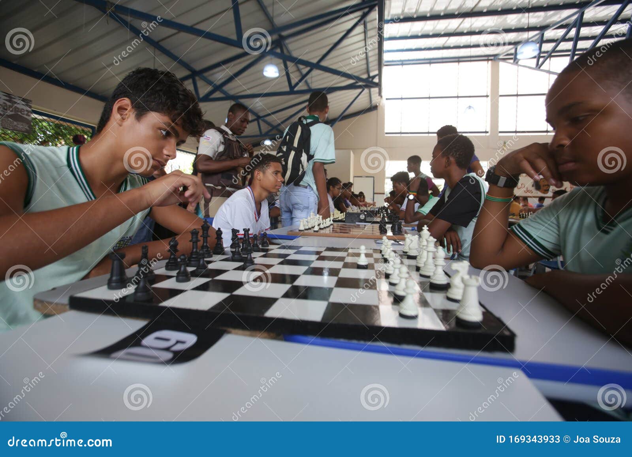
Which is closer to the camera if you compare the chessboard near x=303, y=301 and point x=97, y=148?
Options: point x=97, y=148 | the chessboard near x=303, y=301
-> the chessboard near x=303, y=301
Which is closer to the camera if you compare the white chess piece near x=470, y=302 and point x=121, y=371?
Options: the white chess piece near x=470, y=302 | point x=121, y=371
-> point x=121, y=371
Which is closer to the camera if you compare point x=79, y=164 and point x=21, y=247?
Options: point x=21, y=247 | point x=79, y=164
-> point x=21, y=247
